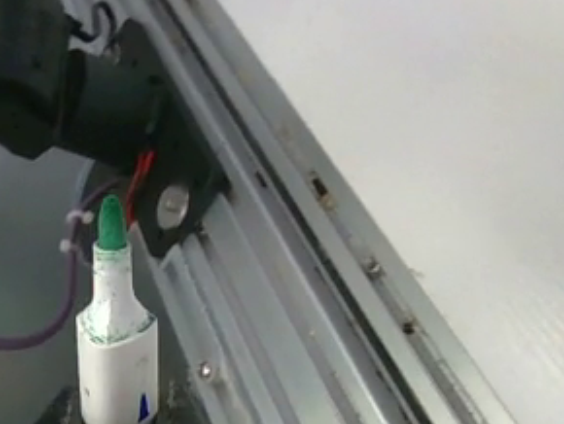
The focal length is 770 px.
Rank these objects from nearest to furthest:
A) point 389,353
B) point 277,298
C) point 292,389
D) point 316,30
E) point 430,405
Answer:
point 430,405 < point 389,353 < point 292,389 < point 277,298 < point 316,30

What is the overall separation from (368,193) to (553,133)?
0.273ft

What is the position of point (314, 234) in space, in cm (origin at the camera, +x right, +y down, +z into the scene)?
(1.4, 1.1, 37.0)

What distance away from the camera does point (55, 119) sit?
42.8 centimetres

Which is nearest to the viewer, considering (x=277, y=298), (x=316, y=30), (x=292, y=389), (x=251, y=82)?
(x=292, y=389)

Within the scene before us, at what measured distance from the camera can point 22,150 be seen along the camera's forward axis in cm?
44.4

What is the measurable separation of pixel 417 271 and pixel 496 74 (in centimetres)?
8.0

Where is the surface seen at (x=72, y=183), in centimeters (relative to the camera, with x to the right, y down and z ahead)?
(-16.0, -2.2, 57.9)

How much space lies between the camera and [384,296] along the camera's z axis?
0.33 metres

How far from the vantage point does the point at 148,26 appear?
0.55 metres

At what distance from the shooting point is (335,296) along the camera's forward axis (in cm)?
35.2

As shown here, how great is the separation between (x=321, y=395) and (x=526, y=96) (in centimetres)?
14.3

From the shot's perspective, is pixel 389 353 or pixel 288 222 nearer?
pixel 389 353

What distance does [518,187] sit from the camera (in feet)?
0.96

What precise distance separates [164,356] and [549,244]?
8.94 inches

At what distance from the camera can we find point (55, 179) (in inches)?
23.97

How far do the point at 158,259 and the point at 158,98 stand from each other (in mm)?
101

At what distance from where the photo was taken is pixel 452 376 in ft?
0.96

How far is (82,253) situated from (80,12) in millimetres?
237

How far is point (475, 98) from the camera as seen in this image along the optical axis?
0.32 metres

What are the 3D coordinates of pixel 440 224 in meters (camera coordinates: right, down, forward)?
(0.060, 0.006, 0.314)

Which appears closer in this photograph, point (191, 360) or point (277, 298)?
point (277, 298)

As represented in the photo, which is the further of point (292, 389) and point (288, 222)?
point (288, 222)
